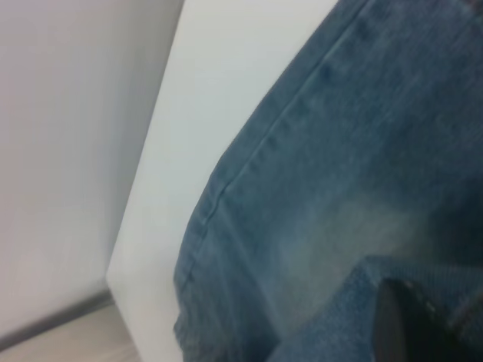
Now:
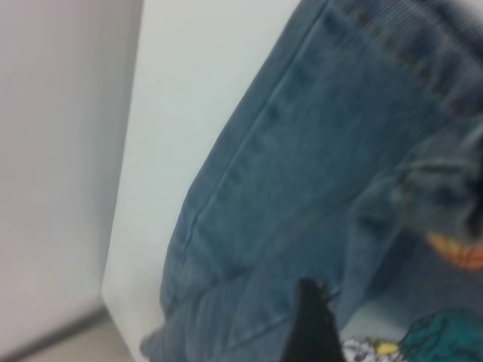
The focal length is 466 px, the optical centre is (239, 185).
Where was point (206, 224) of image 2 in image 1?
[235, 195]
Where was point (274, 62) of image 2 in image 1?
[334, 18]
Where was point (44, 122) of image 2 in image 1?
[75, 86]
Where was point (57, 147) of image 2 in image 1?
[85, 114]
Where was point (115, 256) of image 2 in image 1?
[126, 236]
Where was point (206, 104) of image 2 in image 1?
[249, 69]
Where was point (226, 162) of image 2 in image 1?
[266, 128]
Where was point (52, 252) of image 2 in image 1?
[65, 226]
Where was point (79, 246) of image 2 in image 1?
[92, 222]
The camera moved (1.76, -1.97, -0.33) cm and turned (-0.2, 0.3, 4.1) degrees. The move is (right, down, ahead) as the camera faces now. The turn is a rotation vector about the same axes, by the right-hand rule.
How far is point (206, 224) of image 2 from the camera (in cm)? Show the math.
In image 1: (235, 195)
Lens distortion: small
Without the rotation = (235, 195) rotated by (0.2, -0.3, -4.1) degrees = (233, 194)
Disparity in y = 194 - 224 = -30 px
Pixels from centre = 194 - 185 = 9 px
Depth = (focal length · move down - pixels from centre · move ahead) / disparity = (466 · (-1.97) - 9 · (-0.33)) / (-30) = (-918.02 - (-2.97)) / (-30) = -915.05 / (-30) = 30.5 cm
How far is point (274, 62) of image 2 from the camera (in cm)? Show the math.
In image 1: (334, 18)
Lens distortion: small
Without the rotation = (334, 18) rotated by (0.2, -0.3, -4.1) degrees = (319, 10)
Disparity in y = 10 - 62 = -52 px
Pixels from centre = 10 - 185 = -175 px
Depth = (focal length · move down - pixels from centre · move ahead) / disparity = (466 · (-1.97) - (-175) · (-0.33)) / (-52) = (-918.02 - 57.75) / (-52) = -975.77 / (-52) = 18.8 cm
